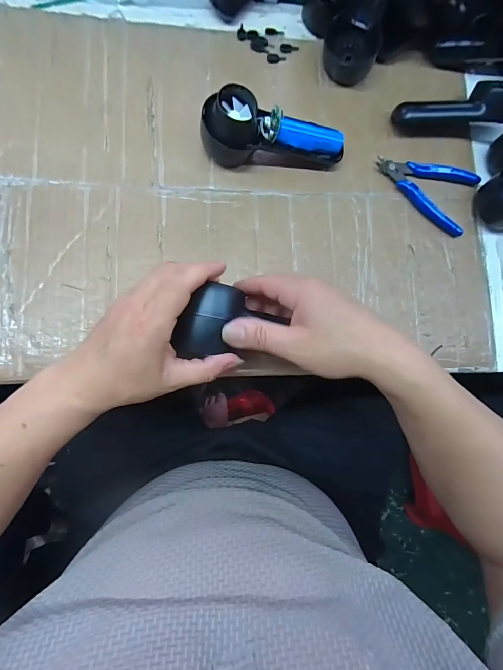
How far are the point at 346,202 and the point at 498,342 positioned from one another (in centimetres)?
23.3

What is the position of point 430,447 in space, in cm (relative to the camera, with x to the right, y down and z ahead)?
(14.8, 9.3, 26.2)

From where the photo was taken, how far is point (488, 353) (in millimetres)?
355

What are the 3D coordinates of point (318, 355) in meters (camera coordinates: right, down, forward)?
(0.051, 0.016, 0.241)

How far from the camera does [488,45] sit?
0.388 m

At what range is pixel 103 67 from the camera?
1.177 feet

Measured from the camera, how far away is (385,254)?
360 mm

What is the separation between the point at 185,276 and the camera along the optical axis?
253 mm

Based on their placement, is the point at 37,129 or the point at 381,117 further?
the point at 381,117

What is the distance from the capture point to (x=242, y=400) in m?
0.908

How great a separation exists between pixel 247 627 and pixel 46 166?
429 mm

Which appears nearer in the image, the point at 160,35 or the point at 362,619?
the point at 362,619

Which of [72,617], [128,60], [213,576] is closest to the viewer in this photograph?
[72,617]

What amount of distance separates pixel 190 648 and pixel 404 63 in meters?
0.600

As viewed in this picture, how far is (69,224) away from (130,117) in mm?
134

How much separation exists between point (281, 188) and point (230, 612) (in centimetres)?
37.5

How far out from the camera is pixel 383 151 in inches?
14.57

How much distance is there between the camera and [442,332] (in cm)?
35.1

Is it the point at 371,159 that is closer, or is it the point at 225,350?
the point at 225,350

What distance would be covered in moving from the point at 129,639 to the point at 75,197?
1.190ft

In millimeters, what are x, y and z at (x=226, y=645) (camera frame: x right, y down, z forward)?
(-14, 191, 201)

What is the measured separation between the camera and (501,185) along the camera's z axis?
1.140ft

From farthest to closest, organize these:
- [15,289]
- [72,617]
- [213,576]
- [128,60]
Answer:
1. [128,60]
2. [15,289]
3. [213,576]
4. [72,617]
